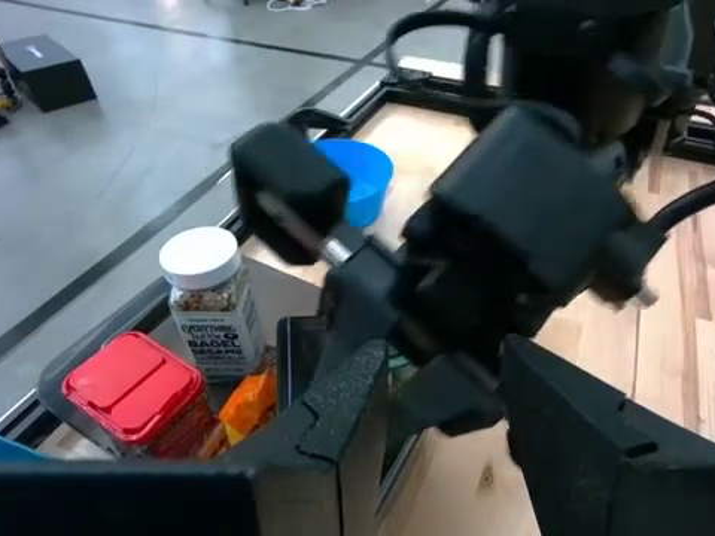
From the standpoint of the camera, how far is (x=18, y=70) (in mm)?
2733

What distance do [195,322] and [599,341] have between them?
11.75 inches

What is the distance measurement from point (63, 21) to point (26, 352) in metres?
3.442

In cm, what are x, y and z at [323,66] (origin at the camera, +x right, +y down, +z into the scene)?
(-21.1, -131.3, 317.9)

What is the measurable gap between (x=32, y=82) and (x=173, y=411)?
124.13 inches

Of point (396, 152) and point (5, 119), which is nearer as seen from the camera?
point (396, 152)

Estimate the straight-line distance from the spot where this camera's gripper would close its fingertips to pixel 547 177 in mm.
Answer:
55

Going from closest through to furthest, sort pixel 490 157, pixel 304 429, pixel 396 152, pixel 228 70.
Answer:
pixel 304 429
pixel 490 157
pixel 396 152
pixel 228 70

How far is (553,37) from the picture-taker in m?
0.155

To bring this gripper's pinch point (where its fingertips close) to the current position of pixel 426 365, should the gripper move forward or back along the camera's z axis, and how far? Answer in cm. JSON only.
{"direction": "forward", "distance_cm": 4.7}

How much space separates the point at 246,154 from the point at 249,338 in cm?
17.8

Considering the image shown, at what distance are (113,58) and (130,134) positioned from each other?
1.136 metres

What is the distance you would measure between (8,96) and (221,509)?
11.793 feet

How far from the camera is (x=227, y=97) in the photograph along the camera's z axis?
9.459ft

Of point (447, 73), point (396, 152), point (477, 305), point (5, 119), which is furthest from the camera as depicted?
point (5, 119)

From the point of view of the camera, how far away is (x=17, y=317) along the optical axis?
170.2cm

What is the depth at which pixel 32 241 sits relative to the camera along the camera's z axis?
2003 millimetres

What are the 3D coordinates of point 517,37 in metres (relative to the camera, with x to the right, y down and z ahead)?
(0.056, -0.081, 0.165)

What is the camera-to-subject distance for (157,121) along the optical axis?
270.8 cm

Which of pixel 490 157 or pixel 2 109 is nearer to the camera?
pixel 490 157

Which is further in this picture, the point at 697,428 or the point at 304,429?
the point at 697,428

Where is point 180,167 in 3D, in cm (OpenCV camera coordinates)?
(-82.2, -47.2, 235.1)

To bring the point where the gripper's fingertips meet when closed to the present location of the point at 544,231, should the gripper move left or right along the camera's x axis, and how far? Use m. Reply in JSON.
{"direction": "right", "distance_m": 0.028}

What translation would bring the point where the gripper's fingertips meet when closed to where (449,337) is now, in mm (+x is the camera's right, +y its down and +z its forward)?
(11, 3, 55)

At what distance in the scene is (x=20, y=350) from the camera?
159.5cm

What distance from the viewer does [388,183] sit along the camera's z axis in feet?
1.515

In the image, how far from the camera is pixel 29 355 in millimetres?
1582
